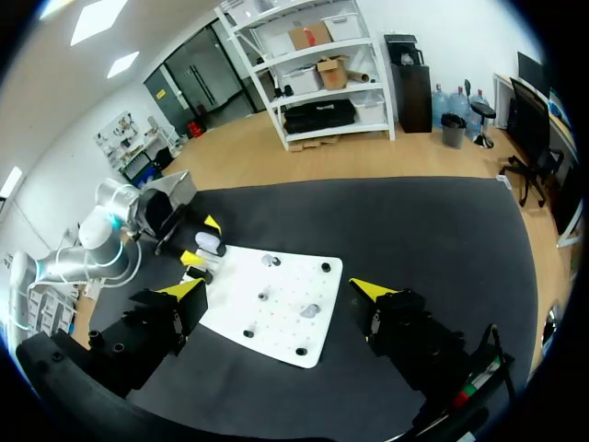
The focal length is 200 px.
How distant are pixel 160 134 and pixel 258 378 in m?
4.929

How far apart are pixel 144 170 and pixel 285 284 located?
413.1cm

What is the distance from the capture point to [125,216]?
1.034 ft

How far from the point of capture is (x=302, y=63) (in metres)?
1.511

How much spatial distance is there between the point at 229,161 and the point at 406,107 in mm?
2210

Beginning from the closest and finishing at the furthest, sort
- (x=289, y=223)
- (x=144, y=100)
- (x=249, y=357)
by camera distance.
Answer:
1. (x=249, y=357)
2. (x=289, y=223)
3. (x=144, y=100)

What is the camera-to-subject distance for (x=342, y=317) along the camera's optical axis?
217 mm

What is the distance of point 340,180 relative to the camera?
0.384 m

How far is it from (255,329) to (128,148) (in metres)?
4.431

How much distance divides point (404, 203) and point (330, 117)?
5.656 feet

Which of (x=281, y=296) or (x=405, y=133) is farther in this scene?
(x=405, y=133)

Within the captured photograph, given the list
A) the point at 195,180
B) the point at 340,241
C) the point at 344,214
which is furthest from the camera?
the point at 195,180

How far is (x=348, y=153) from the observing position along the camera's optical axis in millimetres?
1676

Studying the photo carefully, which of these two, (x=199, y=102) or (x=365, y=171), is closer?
(x=365, y=171)

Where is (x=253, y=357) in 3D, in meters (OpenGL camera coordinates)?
(-0.042, -0.200, -0.216)

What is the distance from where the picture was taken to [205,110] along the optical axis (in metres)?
3.727

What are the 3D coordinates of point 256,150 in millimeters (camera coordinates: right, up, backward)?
(-345, 819, -2382)

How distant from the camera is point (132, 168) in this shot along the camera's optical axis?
3053 mm

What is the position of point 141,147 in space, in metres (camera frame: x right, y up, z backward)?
(-3.077, 1.452, -3.218)

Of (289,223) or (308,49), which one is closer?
(289,223)

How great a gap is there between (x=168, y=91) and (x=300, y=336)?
198.09 inches

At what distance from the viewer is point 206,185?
7.531ft

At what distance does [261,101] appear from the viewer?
341.0cm
